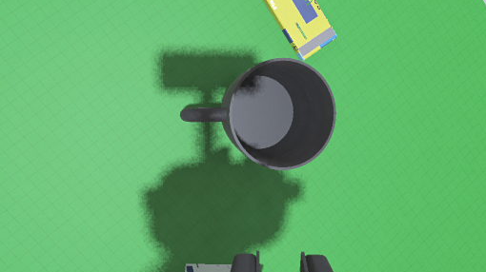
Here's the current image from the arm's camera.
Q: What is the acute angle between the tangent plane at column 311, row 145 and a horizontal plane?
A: 88°
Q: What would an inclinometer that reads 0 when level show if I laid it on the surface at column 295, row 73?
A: 87°
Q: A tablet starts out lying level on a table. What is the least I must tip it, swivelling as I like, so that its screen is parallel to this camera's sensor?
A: 14°
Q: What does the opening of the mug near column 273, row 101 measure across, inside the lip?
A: 2.9 inches
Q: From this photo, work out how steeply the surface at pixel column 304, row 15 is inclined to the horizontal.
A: 0°
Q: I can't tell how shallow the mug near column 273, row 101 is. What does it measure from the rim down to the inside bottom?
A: 2.6 inches
